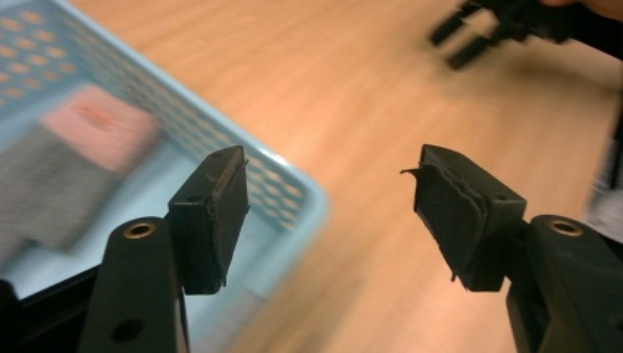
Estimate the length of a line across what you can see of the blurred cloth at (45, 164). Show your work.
Actual size ~ 7.9 cm
Opposite edges: (16, 140), (99, 209)
Size in the image = sqrt((99 - 16)**2 + (209 - 140)**2) = 108 px
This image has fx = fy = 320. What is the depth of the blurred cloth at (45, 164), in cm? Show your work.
Depth = focal length * actual size / size in the image = 320 * 7.9 / 108 = 23.4 cm
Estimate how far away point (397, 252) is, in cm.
24.9
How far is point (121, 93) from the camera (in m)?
0.272
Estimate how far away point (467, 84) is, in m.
0.373
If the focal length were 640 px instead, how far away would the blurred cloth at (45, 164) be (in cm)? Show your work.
Depth = focal length * actual size / size in the image = 640 * 7.9 / 108 = 46.8 cm
